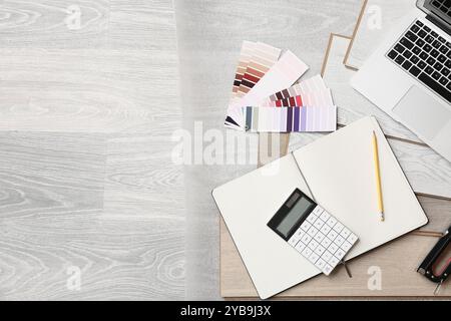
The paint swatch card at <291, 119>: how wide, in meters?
0.049 meters.
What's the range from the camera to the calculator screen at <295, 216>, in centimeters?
157.4 centimeters.
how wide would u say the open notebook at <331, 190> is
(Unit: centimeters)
35.2 centimeters.
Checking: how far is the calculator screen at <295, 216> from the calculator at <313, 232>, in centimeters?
4.6 centimeters.
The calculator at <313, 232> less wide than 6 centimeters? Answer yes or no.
No.
